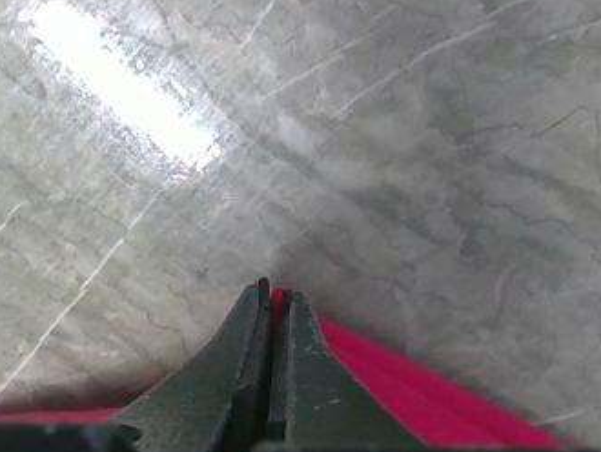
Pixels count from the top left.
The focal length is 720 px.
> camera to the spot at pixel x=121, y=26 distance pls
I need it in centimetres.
14.3 centimetres.
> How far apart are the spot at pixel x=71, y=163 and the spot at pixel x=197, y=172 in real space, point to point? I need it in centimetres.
2.8 centimetres.
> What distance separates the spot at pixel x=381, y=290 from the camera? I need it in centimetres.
15.9 centimetres.
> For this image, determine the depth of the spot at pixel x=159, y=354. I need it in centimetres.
17.1 centimetres.
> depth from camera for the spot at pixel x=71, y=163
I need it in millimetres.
155 millimetres.
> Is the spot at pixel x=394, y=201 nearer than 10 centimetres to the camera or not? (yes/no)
No.
